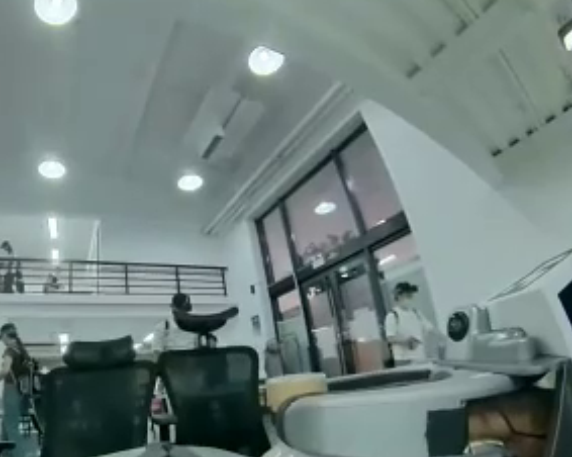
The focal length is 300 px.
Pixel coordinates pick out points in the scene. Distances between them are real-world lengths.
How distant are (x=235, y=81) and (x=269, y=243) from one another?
11.402 feet

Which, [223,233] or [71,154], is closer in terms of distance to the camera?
[71,154]

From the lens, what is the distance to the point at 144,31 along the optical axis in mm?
4053

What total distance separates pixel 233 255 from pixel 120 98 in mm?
4384

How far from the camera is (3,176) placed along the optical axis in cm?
466.2

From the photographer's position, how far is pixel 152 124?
5.501 m

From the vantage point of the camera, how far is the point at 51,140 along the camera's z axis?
4.748m

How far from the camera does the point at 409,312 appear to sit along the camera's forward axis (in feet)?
10.956

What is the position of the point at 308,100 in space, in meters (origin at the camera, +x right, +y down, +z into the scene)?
(0.470, -2.270, 5.683)

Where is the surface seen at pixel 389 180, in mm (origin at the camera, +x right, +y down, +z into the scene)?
(1609, -751, 5107)

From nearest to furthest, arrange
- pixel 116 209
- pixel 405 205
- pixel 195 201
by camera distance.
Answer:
pixel 405 205 → pixel 116 209 → pixel 195 201

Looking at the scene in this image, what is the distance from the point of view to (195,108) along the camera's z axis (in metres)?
5.543

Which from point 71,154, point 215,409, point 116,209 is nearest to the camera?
point 215,409

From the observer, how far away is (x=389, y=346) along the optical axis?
3312mm

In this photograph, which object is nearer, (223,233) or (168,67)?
(168,67)

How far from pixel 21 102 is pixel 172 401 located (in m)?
5.635

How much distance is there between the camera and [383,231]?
4990 millimetres

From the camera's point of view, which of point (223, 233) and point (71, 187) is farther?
point (223, 233)

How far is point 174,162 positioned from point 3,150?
3.628m

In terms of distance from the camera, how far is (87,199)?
620.5cm

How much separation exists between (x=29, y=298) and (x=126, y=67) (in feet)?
14.861

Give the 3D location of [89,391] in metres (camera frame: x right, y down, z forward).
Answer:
(-0.787, 0.676, 0.959)

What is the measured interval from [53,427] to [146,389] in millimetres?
437
